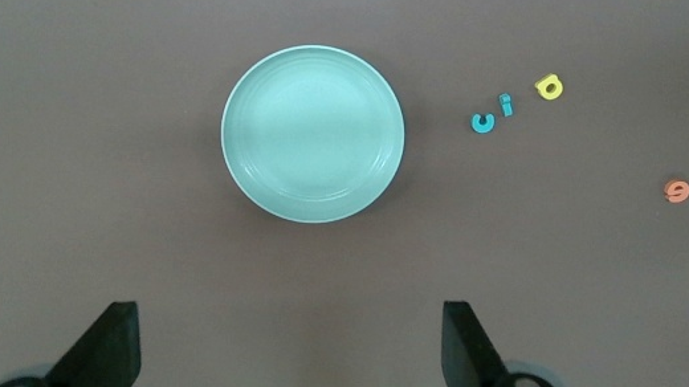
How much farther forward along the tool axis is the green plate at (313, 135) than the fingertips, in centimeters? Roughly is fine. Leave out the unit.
41

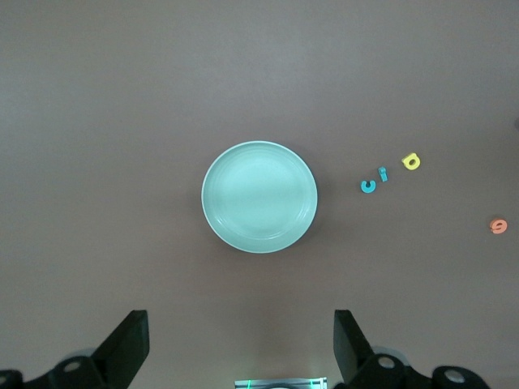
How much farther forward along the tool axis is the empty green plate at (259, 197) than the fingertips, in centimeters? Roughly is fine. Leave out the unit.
40

